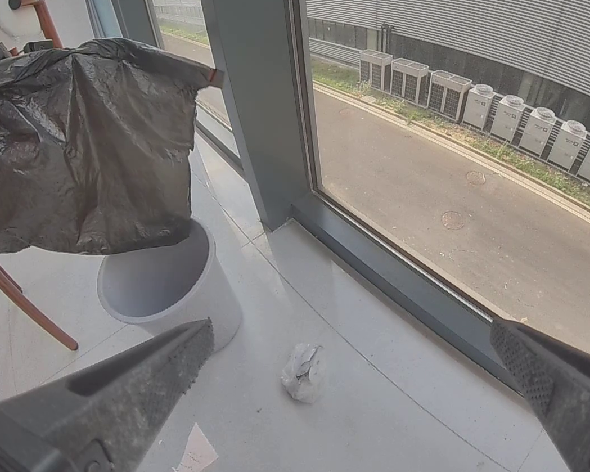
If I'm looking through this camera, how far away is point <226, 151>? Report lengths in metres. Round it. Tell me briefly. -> About 1.06 meters.
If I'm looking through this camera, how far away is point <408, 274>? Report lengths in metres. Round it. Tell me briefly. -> Somewhere near 0.60 meters.
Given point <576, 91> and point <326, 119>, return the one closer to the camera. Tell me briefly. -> That would be point <576, 91>.
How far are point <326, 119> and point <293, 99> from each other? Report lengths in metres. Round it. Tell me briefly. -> ~0.09 meters
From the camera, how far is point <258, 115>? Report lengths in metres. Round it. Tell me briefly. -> About 0.57 meters.
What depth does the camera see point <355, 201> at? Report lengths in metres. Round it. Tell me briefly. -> The camera is 0.67 meters from point <355, 201>.
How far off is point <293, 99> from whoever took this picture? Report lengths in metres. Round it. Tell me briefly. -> Around 0.59 meters.
